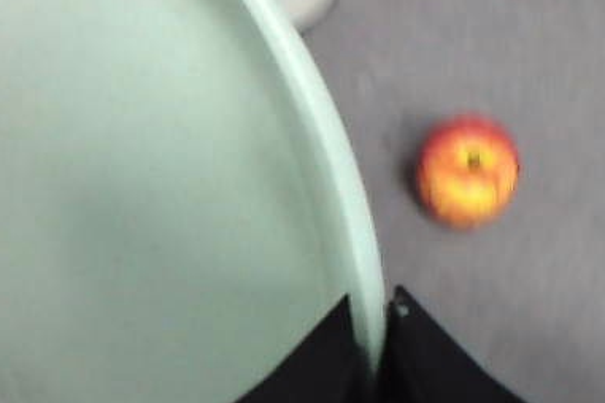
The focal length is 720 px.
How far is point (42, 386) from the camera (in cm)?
21.2
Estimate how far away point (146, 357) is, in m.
0.183
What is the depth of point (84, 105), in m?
0.176
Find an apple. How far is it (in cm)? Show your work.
Position in the image: (469, 164)
Opposite edges: (442, 221), (492, 120)
Size in the image = √((492 - 442)² + (221 - 120)²) = 113 px
Physical size ≈ 7.8 cm
Depth = focal length × physical size / size in the image = 720 × 7.8 / 113 = 49.7 cm
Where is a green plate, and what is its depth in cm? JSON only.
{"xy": [116, 211], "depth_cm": 17.8}
